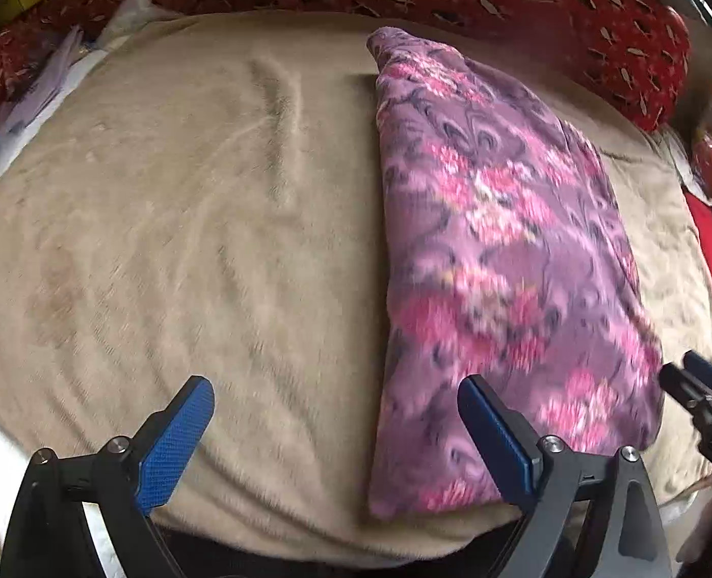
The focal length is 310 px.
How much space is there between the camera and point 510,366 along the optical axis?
0.409ft

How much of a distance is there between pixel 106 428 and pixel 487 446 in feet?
0.490

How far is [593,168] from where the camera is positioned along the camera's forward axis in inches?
7.63

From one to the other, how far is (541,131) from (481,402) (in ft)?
0.732

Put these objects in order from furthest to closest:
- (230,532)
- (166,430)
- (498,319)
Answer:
(498,319), (230,532), (166,430)

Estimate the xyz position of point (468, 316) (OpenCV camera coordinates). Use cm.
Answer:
(4.7, 1.1, 12.7)

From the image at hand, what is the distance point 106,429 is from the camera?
3.71 inches

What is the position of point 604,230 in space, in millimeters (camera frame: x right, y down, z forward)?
(177, -41, 168)

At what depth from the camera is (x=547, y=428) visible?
10.9cm

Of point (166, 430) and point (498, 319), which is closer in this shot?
point (166, 430)

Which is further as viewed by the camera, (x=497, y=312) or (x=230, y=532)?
(x=497, y=312)

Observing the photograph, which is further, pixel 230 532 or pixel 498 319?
pixel 498 319

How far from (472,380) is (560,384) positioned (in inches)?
2.38

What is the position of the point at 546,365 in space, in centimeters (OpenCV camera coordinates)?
(8.9, 3.5, 12.3)

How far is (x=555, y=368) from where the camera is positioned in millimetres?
123

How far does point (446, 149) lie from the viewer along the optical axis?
164mm

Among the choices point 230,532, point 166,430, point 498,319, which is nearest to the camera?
point 166,430

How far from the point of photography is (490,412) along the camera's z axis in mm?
83

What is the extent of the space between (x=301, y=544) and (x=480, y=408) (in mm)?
91

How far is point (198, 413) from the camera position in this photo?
8.7cm

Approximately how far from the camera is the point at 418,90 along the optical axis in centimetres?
18.0

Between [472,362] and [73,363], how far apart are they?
0.608 ft

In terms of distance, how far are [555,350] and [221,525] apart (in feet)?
0.547
